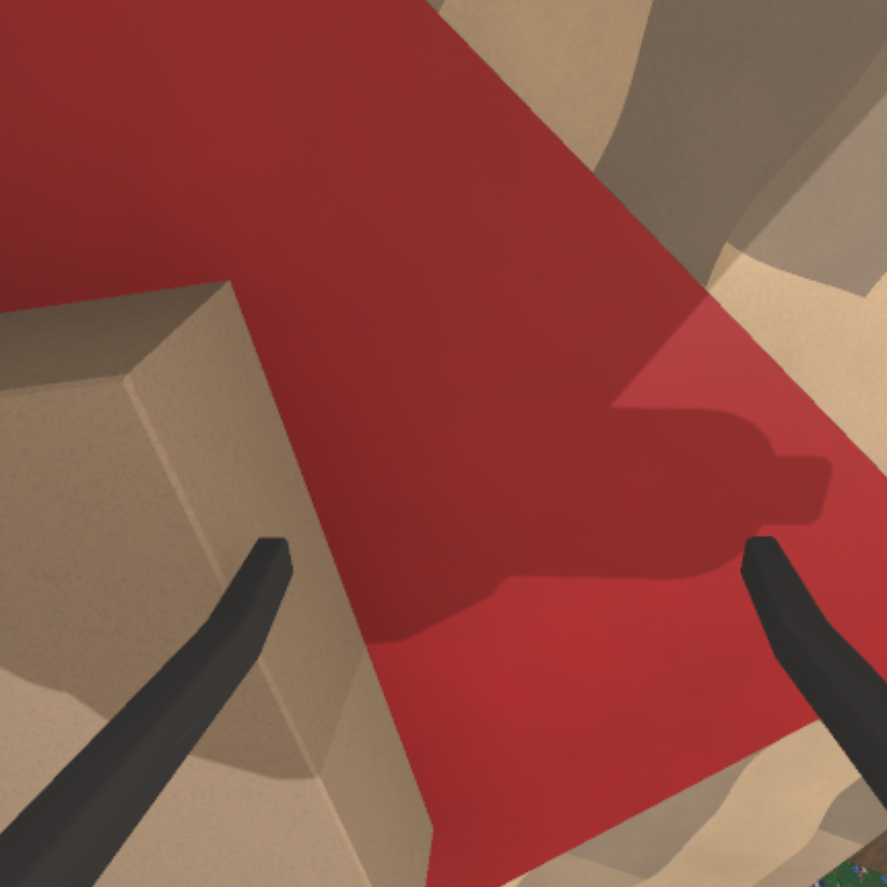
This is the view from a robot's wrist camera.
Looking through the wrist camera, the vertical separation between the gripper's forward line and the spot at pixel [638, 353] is 0.028 meters up.
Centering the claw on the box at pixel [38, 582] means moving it 0.085 meters to the left and 0.001 meters down.
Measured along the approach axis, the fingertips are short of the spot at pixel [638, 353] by 0.030 meters.
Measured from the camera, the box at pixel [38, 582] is 0.129 meters away.
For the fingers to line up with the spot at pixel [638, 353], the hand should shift 0.025 meters to the right.
